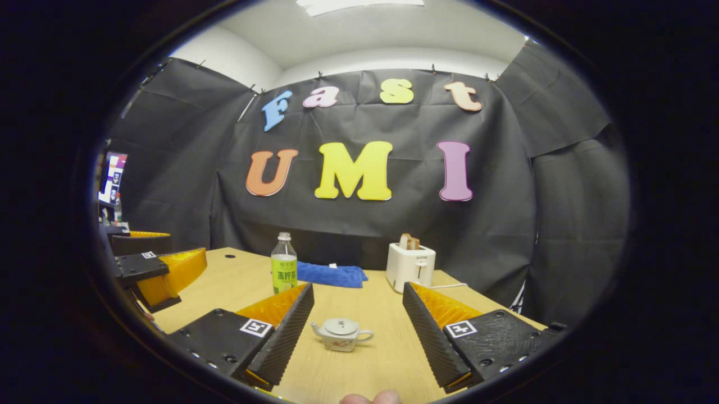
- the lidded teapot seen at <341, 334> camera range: 23.2 centimetres
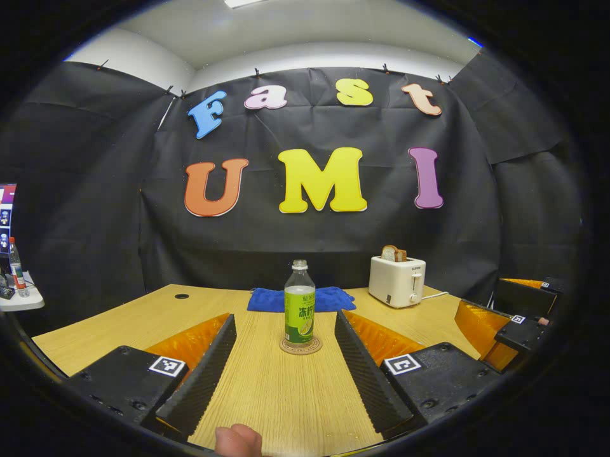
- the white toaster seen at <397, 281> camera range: 51.8 centimetres
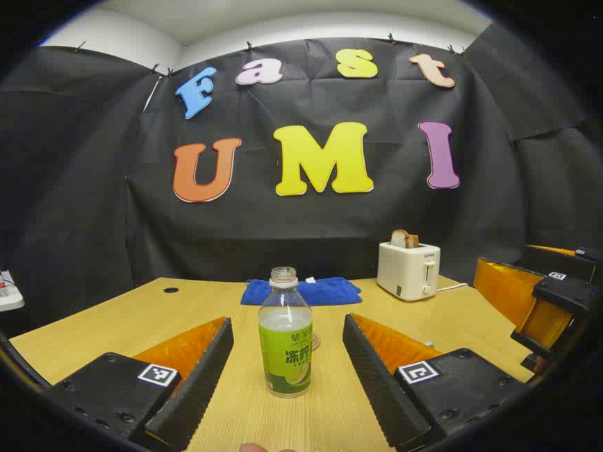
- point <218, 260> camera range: 73.4 centimetres
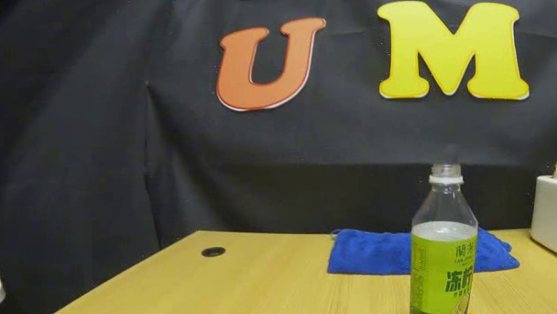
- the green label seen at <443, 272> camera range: 17.9 centimetres
